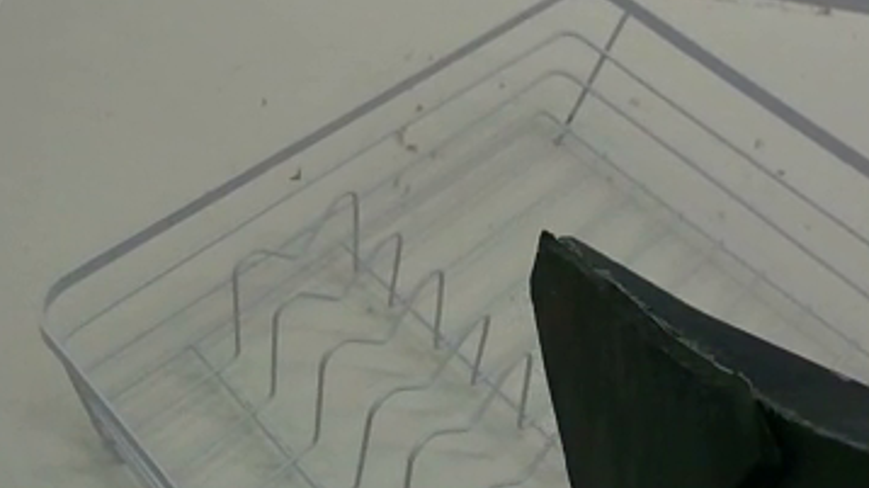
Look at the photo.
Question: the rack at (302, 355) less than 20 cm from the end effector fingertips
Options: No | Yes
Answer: No

